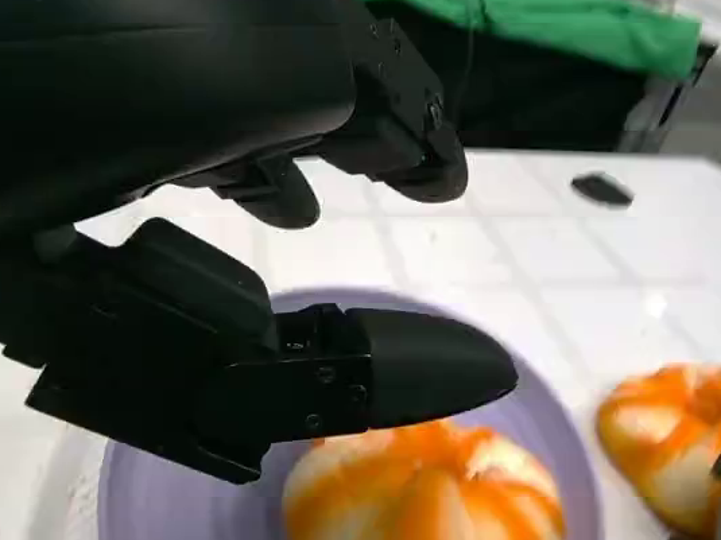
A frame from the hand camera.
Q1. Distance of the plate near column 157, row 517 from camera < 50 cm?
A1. Yes.

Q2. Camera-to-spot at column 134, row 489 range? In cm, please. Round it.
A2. Roughly 20 cm.

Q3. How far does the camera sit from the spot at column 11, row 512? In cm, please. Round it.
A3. Roughly 20 cm.

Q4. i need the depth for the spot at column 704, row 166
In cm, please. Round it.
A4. Roughly 56 cm.

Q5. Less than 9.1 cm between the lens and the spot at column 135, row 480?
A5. No.

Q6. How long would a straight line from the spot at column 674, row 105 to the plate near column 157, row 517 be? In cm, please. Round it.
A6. Roughly 78 cm.

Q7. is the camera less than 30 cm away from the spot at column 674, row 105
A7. No.

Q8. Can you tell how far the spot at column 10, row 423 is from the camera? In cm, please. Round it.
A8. Roughly 23 cm.

